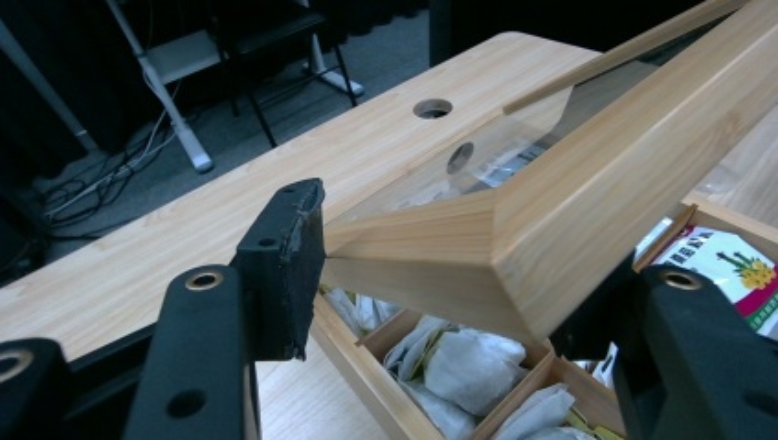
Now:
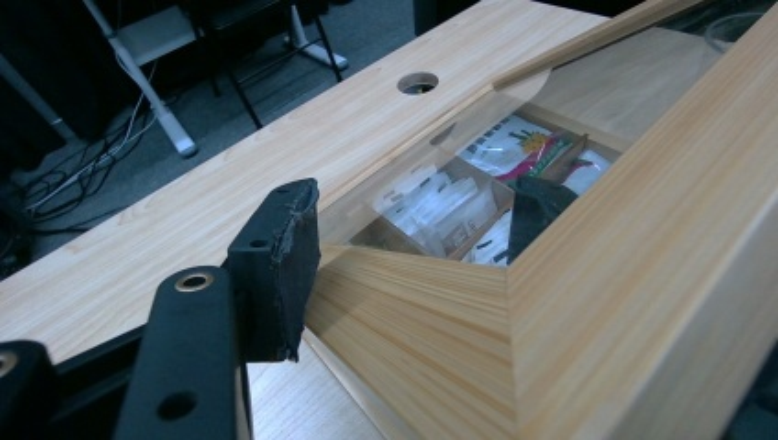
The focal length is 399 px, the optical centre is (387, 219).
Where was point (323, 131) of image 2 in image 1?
[342, 148]
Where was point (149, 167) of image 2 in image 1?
[165, 180]
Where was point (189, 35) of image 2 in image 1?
[214, 58]
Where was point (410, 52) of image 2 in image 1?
[426, 80]
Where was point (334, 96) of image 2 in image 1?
[353, 117]
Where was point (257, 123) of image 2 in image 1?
[273, 143]
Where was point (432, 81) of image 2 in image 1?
[446, 107]
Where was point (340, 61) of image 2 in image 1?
[356, 88]
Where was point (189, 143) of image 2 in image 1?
[206, 159]
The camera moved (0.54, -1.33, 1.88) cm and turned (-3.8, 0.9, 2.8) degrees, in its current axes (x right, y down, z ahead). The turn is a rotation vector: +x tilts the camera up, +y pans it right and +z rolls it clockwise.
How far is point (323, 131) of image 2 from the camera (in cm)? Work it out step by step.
Match in image 1: (342, 148)
Lens distortion: small
Without the rotation = (342, 148) rotated by (3.8, -0.9, -2.8) degrees = (331, 123)
Parallax in x = 331 - 323 = 8 px, too small to triangulate
Estimated depth ≈ 43.9 cm
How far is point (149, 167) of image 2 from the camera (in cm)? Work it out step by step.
Match in image 1: (165, 180)
Lens distortion: small
Without the rotation = (165, 180) rotated by (3.8, -0.9, -2.8) degrees = (153, 164)
Parallax in x = 153 - 149 = 4 px, too small to triangulate
Estimated depth ≈ 158.5 cm
